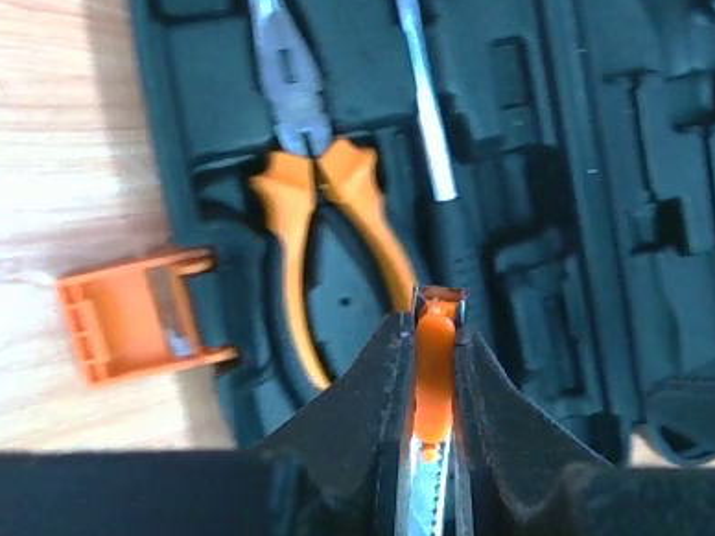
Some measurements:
How much further from the camera does the point at 666,203 appear to be than the point at 299,437? In centimeters, please. Format: JSON
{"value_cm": 20.2}
The point at 529,363 is further than the point at 148,6 by how much? In centimeters, please. Format: JSON
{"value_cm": 6.0}
how far is it the point at 268,104 to the point at 343,124
In centimeters, please. Format: JSON
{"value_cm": 2.5}
